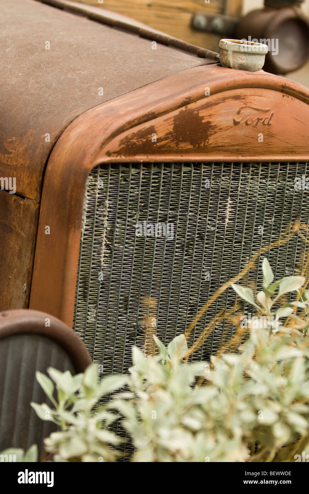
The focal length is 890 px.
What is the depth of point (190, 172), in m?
1.407
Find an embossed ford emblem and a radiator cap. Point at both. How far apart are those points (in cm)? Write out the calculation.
Embossed ford emblem: pixel (253, 116), depth: about 141.1 cm
Radiator cap: pixel (242, 54), depth: about 141.9 cm
Gap across the image: about 10.1 cm
Depth gap = 141.9 - 141.1 = 0.8 cm
Straight-line distance = sqrt(gap across the image^2 + depth gap^2) = sqrt(10.1^2 + 0.8^2) = 10.1 cm
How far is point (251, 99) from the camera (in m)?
1.401
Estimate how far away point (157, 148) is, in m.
1.355
